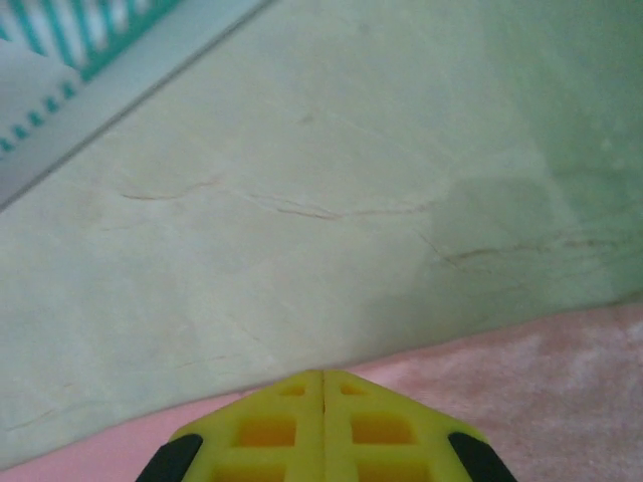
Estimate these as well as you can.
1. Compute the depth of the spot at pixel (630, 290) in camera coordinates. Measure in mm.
~90 mm
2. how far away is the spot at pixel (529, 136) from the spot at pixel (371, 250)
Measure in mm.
~49 mm
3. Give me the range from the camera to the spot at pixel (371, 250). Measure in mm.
~112 mm
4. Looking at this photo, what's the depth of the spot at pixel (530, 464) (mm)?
~99 mm
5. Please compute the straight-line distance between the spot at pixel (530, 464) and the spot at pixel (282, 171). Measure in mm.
~104 mm
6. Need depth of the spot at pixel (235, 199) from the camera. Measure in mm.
~128 mm
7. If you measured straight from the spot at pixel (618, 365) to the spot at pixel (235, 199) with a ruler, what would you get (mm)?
~112 mm
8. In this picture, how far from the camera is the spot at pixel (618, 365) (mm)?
~91 mm
